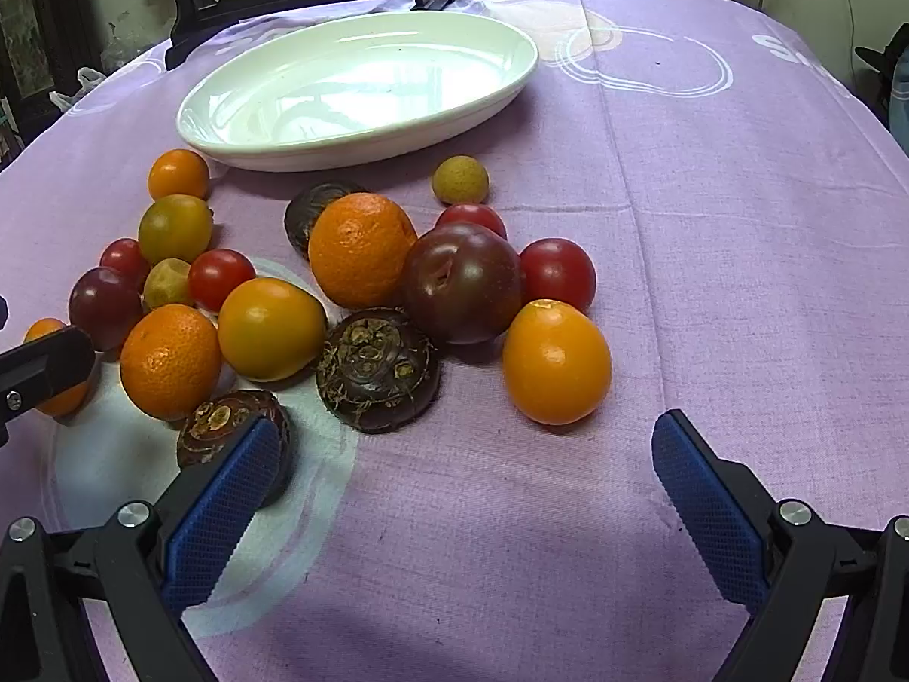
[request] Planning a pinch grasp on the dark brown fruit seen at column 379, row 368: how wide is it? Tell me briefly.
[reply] About 1.5 in, judging by the image.
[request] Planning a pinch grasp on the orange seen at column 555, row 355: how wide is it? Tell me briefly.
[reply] About 1.3 in, judging by the image.
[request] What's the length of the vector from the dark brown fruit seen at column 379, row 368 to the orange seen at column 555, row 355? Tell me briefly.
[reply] Estimated: 2.1 in.
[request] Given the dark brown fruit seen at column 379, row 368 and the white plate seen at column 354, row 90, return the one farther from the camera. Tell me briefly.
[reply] The white plate, it's more distant.
